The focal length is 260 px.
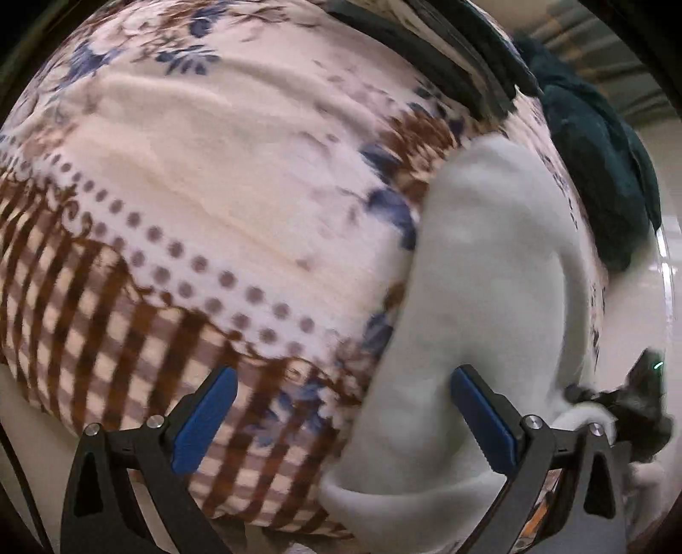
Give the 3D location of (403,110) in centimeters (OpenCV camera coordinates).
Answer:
(6.3, -19.0, 22.9)

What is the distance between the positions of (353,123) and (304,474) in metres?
0.29

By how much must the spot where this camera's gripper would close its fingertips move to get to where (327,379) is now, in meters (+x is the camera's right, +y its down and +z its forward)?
(-0.013, 0.029, 0.042)

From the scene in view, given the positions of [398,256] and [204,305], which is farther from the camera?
[398,256]

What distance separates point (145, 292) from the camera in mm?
126

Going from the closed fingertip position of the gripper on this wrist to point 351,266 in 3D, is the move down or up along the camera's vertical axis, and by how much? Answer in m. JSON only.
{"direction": "up", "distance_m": 0.049}

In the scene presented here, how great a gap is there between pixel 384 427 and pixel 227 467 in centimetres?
11.5

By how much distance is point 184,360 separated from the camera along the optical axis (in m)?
0.14

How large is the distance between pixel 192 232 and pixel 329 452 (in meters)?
0.18

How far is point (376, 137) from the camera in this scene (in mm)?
207

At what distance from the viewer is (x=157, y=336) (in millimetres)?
128

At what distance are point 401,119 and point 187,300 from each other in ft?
0.83

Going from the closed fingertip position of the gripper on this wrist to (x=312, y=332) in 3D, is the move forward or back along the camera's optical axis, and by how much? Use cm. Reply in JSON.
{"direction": "forward", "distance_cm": 4.0}

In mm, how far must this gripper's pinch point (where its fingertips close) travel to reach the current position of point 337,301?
55

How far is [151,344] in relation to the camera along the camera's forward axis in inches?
4.97

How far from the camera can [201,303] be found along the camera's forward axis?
14.2 cm

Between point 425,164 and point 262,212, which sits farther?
point 425,164

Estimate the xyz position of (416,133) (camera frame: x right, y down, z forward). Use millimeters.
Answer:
(74, -160, 231)

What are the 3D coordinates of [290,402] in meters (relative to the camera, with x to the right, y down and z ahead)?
(-0.037, 0.078, 0.162)

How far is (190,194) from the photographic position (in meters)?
0.14

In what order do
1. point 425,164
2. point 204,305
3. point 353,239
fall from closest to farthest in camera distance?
point 204,305, point 353,239, point 425,164

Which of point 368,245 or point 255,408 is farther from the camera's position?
point 368,245

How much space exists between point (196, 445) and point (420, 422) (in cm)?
10.9

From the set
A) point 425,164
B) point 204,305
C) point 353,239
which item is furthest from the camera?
point 425,164

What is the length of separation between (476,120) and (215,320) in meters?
0.41

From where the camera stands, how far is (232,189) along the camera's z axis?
150 millimetres

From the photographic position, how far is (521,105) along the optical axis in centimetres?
38.9
